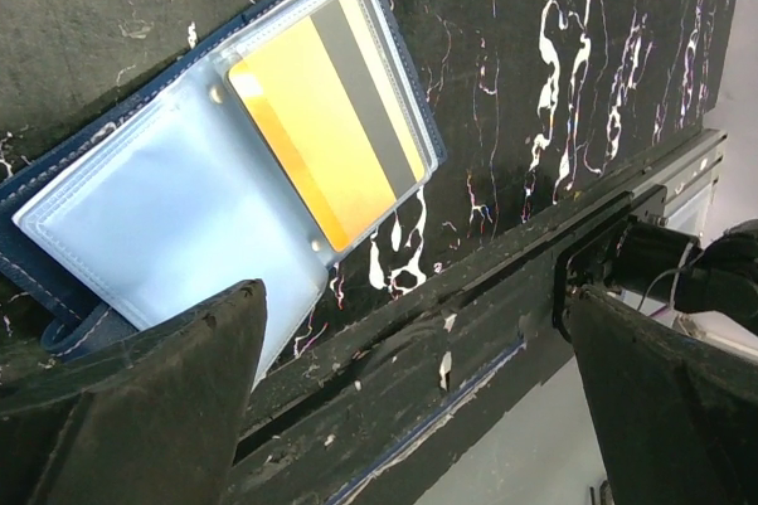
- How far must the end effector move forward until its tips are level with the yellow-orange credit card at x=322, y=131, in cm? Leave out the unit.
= 7.2
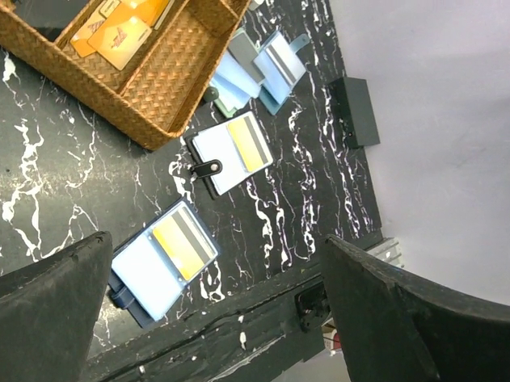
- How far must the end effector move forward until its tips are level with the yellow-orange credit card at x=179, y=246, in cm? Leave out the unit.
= 17.2
